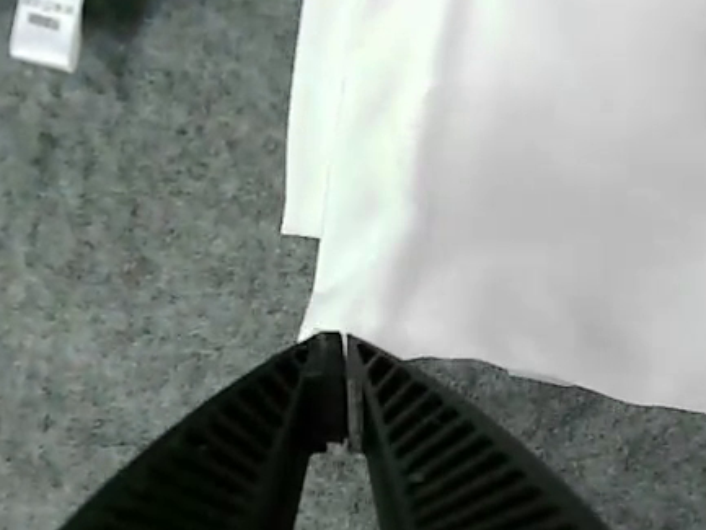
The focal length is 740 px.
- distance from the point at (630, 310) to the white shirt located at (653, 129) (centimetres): 4.1
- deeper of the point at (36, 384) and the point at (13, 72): point at (36, 384)
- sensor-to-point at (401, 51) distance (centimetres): 14.1
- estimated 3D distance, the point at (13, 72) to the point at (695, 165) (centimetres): 13.7
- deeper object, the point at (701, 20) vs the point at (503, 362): point at (503, 362)
